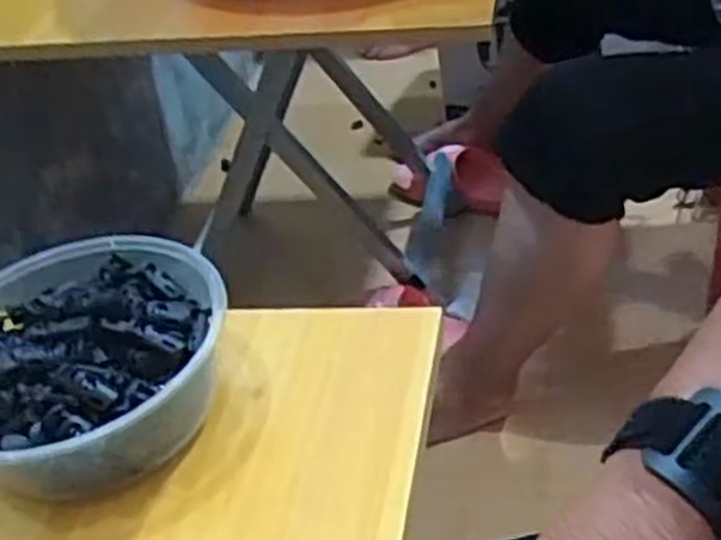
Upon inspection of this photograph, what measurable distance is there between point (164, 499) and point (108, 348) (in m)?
0.07

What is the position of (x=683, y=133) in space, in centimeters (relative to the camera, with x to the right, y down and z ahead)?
(29.6, -12.6, 83.7)

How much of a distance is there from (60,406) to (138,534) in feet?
0.21

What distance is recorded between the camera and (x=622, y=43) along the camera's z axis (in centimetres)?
117.8

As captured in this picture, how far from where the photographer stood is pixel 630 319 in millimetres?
1176

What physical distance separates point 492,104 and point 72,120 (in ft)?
1.89

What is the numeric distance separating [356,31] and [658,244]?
64.2 cm

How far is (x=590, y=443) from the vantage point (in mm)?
1048

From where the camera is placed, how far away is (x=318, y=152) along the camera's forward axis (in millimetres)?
1622

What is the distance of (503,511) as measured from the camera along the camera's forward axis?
990 millimetres

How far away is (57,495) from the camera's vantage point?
43.7 cm

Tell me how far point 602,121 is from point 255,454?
531mm

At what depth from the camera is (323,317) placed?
0.51m

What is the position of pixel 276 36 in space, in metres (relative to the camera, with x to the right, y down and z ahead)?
(-0.070, -0.199, 0.812)

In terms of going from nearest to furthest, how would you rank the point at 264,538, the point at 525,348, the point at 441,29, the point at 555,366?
the point at 264,538
the point at 441,29
the point at 525,348
the point at 555,366

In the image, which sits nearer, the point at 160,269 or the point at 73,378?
the point at 73,378

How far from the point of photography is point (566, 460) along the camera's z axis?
1.03 m

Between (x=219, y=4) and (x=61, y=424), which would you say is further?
(x=219, y=4)

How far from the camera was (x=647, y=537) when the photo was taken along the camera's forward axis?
27.8 centimetres

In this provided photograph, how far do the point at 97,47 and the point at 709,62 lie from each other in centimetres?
54.1

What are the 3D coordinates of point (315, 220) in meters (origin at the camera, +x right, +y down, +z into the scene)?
(-0.070, -0.079, 1.508)

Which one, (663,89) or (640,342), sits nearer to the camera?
(663,89)

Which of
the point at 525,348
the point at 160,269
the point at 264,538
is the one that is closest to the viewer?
the point at 264,538
